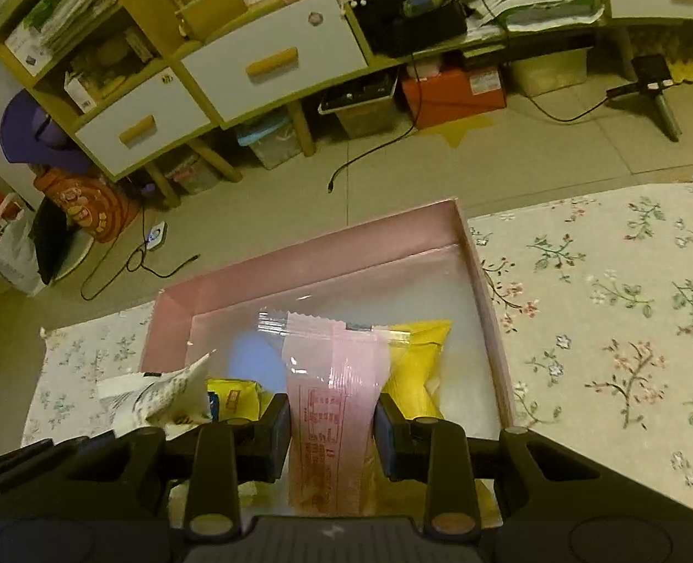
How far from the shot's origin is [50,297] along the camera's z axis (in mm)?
1268

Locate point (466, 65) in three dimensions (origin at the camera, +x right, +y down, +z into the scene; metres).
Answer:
(0.263, -0.475, 0.783)

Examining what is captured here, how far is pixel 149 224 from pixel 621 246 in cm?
124.5

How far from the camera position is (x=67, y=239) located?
144.0cm

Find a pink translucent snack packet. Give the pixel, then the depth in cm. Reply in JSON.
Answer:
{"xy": [335, 403], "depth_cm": 13.1}

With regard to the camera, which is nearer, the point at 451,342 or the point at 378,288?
the point at 451,342

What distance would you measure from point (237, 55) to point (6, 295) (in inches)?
68.45

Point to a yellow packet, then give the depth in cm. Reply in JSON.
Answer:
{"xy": [418, 365], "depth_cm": 20.3}

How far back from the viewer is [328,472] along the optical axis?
12.6 centimetres

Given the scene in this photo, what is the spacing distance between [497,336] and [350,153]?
857 mm

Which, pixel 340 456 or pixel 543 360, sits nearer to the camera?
pixel 340 456

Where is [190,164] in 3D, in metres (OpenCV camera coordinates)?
(-0.429, -0.332, 1.053)

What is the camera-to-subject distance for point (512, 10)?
2.133 feet

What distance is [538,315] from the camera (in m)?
0.241

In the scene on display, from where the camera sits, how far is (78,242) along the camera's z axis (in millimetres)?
1376

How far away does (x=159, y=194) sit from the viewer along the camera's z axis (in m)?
1.202

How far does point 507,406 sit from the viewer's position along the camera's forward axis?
0.589 feet

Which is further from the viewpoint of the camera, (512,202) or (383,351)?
(512,202)

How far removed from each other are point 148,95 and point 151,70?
63mm
